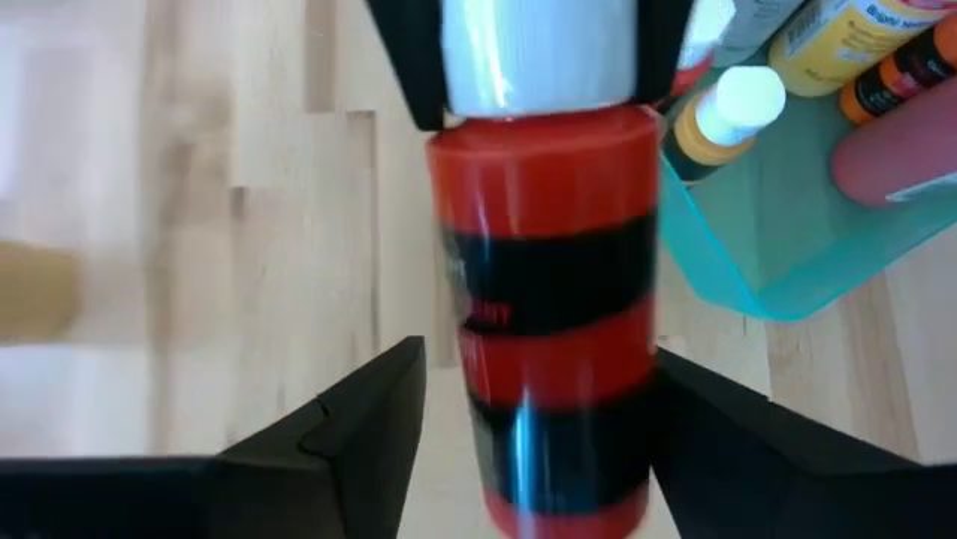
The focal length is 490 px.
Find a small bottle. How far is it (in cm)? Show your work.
Pixel: (739, 105)
Edges: (701, 93), (747, 148)
Span in pixels = sqrt((747 - 701)^2 + (148 - 93)^2) = 72 px
Physical span: about 3.0 cm
Distance = focal length * physical span / span in pixels = 490 * 3.0 / 72 = 20.4 cm
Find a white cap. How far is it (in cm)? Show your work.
Pixel: (540, 59)
Edges: (444, 58), (634, 58)
Span in pixels = 634 - 444 = 190 px
Physical span: about 2.3 cm
Distance = focal length * physical span / span in pixels = 490 * 2.3 / 190 = 5.9 cm
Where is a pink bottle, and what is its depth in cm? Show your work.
Pixel: (894, 157)
Edges: (891, 111), (907, 199)
Span in pixels = sqrt((907 - 891)^2 + (199 - 111)^2) = 89 px
Physical span: about 4.7 cm
Distance = focal length * physical span / span in pixels = 490 * 4.7 / 89 = 25.9 cm
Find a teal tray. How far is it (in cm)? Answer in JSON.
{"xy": [775, 244], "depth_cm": 28.1}
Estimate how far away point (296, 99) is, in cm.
29.3
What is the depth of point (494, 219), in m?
0.062
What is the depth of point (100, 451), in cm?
26.9
